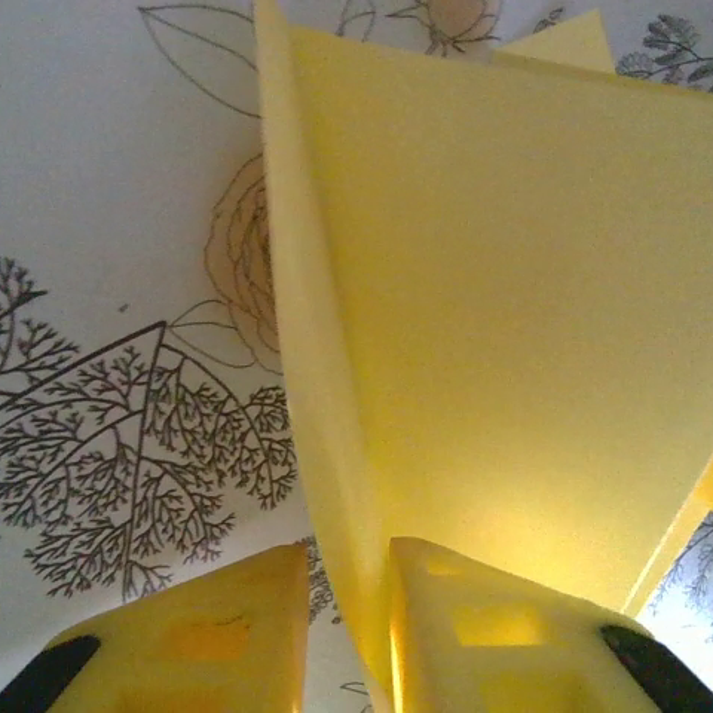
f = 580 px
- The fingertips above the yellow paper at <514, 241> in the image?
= no
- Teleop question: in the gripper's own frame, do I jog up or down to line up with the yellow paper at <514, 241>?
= up
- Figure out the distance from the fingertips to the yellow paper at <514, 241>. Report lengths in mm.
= 66
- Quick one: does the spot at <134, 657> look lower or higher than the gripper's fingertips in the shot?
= lower
